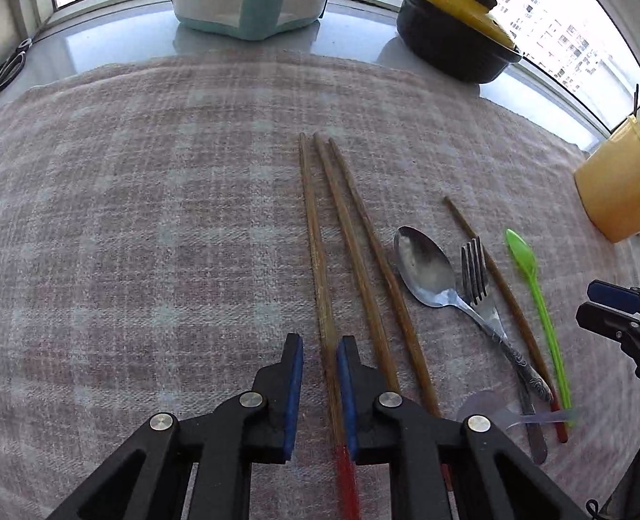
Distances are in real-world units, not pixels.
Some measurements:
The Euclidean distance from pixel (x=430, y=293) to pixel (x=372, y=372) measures 2.9 inches.
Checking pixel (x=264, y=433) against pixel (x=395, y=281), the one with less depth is pixel (x=264, y=433).
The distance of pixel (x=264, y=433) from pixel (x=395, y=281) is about 3.9 inches.
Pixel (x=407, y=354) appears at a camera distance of 5.4 inches.
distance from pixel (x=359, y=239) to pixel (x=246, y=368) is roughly 3.4 inches
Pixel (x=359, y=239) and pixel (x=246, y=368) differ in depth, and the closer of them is pixel (x=246, y=368).
